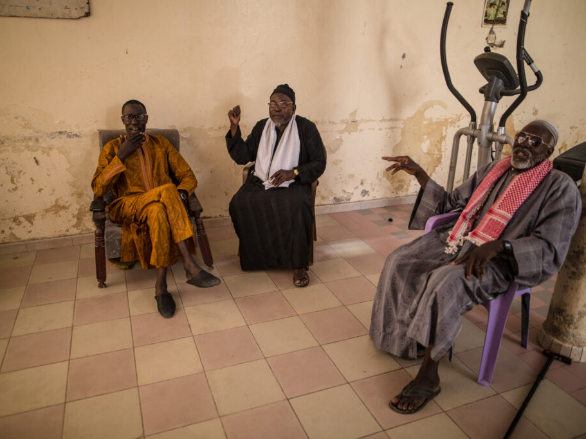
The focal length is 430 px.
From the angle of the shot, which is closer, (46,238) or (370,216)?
(46,238)

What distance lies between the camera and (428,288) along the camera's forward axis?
80.0 inches

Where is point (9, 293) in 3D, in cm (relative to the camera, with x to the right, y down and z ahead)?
(-192, 50, 287)

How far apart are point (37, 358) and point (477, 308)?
2.68 m

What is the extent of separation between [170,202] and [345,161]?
2.10m

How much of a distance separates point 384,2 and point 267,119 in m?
1.70

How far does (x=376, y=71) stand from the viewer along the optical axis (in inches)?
164

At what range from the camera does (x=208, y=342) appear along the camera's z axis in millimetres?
2440

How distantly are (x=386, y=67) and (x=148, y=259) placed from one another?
2.87m

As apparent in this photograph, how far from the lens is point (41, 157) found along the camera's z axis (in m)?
3.32

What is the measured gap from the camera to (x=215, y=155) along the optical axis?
383 centimetres

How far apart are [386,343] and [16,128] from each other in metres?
3.06

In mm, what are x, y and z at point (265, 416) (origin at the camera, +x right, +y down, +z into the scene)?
(-123, 893, 1931)

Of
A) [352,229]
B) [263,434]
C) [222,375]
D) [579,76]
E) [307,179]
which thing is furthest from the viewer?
[579,76]

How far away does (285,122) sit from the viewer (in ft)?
10.6

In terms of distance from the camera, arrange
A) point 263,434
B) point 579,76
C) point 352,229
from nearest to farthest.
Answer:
1. point 263,434
2. point 352,229
3. point 579,76

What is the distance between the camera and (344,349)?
2.41 metres

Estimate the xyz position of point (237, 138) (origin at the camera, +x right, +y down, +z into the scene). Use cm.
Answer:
(-43, -62, 325)

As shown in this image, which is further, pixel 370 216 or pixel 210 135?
pixel 370 216

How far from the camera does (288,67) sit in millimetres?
3812

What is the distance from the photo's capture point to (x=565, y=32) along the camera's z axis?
467 cm

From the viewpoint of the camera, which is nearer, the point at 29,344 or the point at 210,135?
the point at 29,344

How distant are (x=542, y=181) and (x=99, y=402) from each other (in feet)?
7.71
